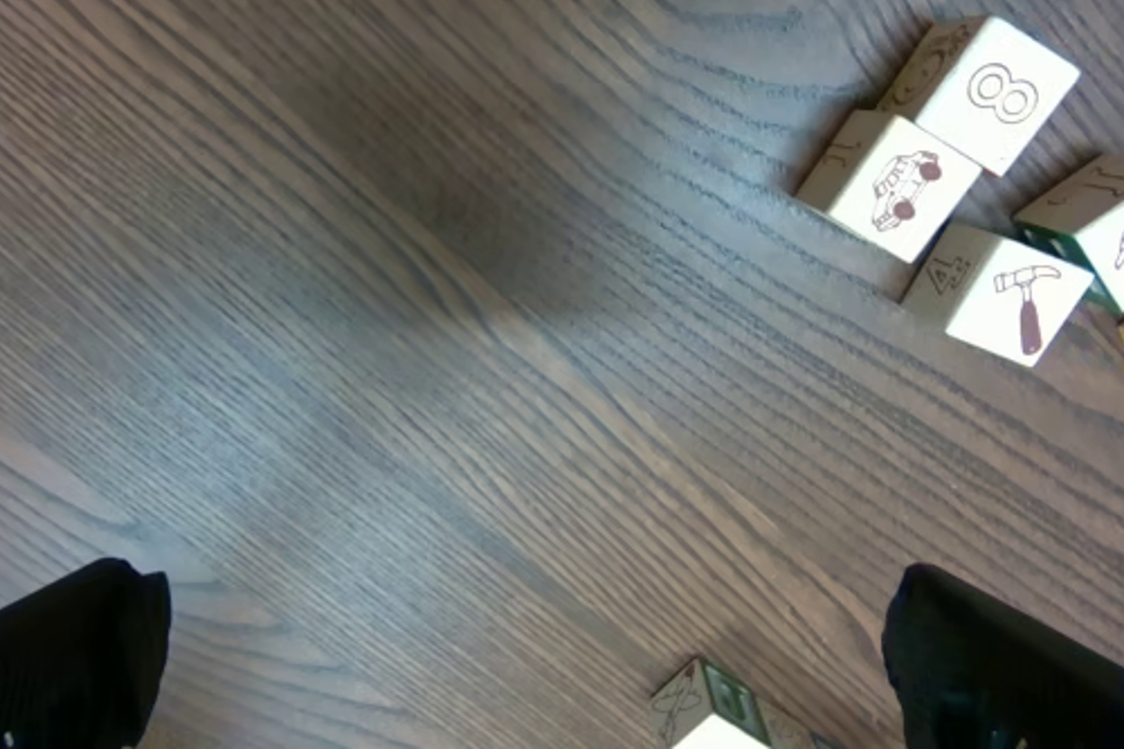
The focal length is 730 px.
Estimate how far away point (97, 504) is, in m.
0.276
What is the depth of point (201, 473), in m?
0.270
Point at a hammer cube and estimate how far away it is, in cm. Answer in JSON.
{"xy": [996, 291], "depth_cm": 20.6}
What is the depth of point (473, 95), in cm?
22.2
